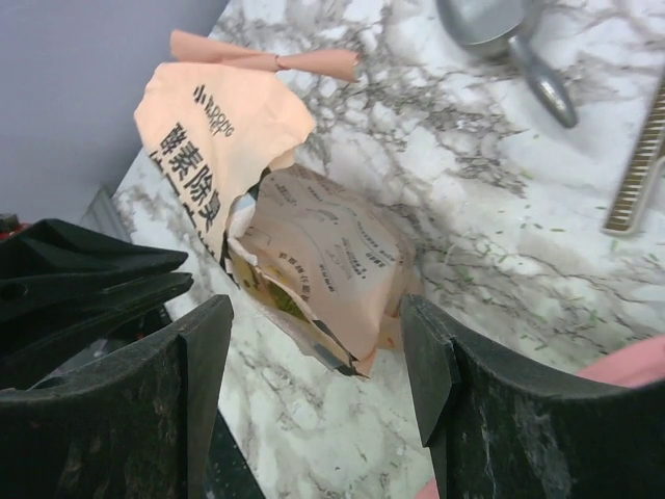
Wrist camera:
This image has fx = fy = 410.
Q: distance between the spot at pixel (x=550, y=228) and the spot at pixel (x=286, y=426)? Answer in a sentence. -> A string stretched from the spot at pixel (x=550, y=228) to the spot at pixel (x=286, y=426) would measure 0.31 metres.
Would you say the spot at pixel (x=550, y=228) or the spot at pixel (x=500, y=18) is farther from the camera? Answer in a sentence. -> Ranking the spot at pixel (x=550, y=228) and the spot at pixel (x=500, y=18) by depth, the farther comes out as the spot at pixel (x=500, y=18).
Which one's nearer, the spot at pixel (x=286, y=426) or the spot at pixel (x=150, y=421)? Answer in a sentence. -> Of the spot at pixel (x=286, y=426) and the spot at pixel (x=150, y=421), the shallower in depth is the spot at pixel (x=150, y=421).
Give me the range from the camera to the spot at pixel (x=56, y=415). Answer in a sentence. -> The distance from the camera to the spot at pixel (x=56, y=415) is 0.05 metres.
What's the range from the camera to the spot at pixel (x=47, y=174)? Answer in a sentence. -> From the look of it, the spot at pixel (x=47, y=174) is 0.66 metres from the camera.
Could you estimate how far the spot at pixel (x=608, y=182) is from the camera? Answer in a sentence. -> The camera is separated from the spot at pixel (x=608, y=182) by 0.29 metres.
distance from the spot at pixel (x=500, y=18) to the spot at pixel (x=47, y=174)? Answer in a sentence. -> The real-world distance between the spot at pixel (x=500, y=18) and the spot at pixel (x=47, y=174) is approximately 0.69 metres.
How far off is the spot at pixel (x=608, y=182) from the spot at pixel (x=150, y=421)? Answer in a sentence. -> The Euclidean distance from the spot at pixel (x=150, y=421) to the spot at pixel (x=608, y=182) measures 0.33 metres.
